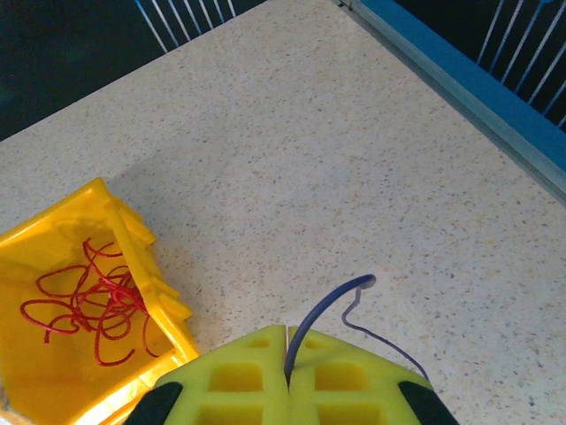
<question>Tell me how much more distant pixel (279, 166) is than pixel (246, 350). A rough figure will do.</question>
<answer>0.29 m</answer>
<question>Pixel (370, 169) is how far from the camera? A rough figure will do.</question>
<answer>0.34 m</answer>
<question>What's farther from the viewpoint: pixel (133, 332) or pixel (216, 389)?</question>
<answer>Pixel (133, 332)</answer>
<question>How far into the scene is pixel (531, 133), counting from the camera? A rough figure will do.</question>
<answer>0.35 m</answer>
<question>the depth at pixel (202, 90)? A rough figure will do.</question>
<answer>0.44 m</answer>
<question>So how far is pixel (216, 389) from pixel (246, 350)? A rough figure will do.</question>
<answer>0.01 m</answer>
